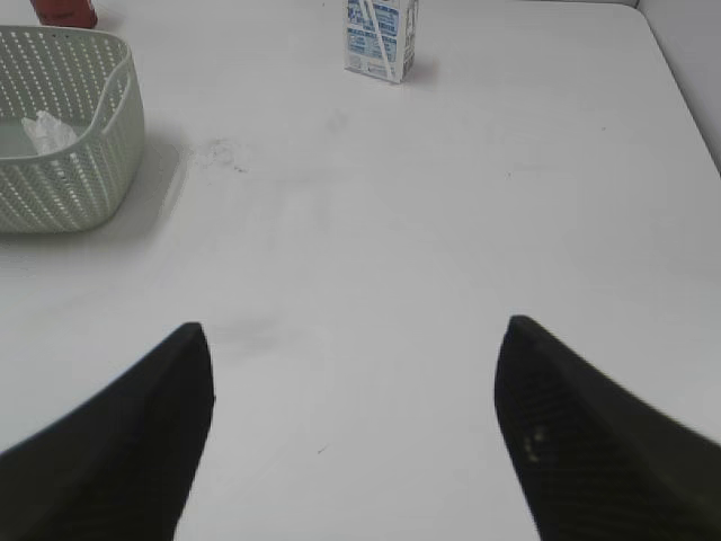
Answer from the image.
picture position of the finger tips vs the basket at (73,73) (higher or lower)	lower
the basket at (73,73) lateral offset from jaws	21.7 centimeters left
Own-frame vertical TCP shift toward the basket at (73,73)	up
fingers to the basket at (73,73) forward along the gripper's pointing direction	36.4 centimeters
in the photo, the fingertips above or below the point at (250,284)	below
